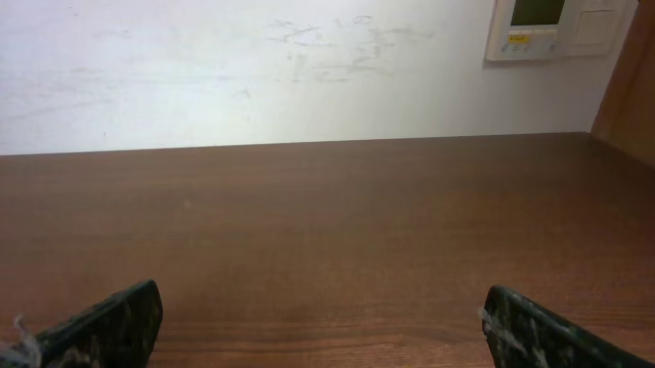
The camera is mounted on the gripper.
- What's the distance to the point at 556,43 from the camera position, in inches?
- 21.9 inches
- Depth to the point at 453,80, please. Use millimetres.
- 585 millimetres
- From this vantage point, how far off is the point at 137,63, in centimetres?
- 54.3 centimetres
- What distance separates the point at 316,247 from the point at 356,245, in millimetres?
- 45 millimetres
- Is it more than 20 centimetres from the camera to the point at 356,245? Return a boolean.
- True
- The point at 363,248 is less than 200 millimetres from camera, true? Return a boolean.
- False
